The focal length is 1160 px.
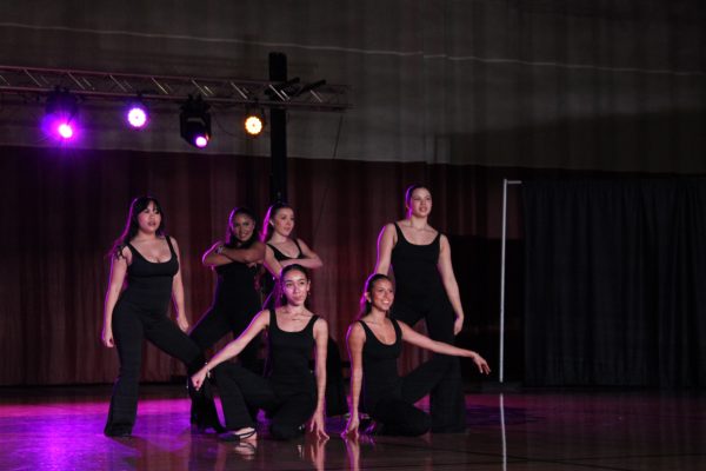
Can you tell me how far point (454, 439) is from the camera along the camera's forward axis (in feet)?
20.1

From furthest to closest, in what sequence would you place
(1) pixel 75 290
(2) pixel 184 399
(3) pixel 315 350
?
(1) pixel 75 290 > (2) pixel 184 399 > (3) pixel 315 350

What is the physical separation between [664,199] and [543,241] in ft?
4.11

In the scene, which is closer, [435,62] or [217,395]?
[217,395]

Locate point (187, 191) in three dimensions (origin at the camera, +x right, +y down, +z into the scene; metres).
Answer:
(-1.64, -0.44, 11.55)

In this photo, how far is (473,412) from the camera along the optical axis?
8.02m

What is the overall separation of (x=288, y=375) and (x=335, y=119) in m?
6.09

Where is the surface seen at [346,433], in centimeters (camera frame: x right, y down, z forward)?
(-3, 106, 621)

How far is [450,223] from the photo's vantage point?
12.4m

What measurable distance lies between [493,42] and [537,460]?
26.6ft

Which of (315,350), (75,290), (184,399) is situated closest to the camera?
(315,350)

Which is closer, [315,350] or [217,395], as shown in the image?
[315,350]

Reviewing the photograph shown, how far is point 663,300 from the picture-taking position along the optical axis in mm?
11031

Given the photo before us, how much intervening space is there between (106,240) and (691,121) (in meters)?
6.62

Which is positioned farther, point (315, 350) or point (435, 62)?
point (435, 62)

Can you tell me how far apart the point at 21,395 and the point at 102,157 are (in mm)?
2440

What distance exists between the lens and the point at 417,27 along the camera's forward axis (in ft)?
40.3

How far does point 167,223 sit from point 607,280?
4.31 meters

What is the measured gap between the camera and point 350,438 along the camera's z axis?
20.0 ft

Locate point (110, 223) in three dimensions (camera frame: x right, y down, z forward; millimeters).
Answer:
(-2365, -120, 11305)

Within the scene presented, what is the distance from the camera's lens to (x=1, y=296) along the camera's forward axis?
35.9ft

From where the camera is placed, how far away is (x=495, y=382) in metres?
11.6

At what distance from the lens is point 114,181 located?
37.0 feet
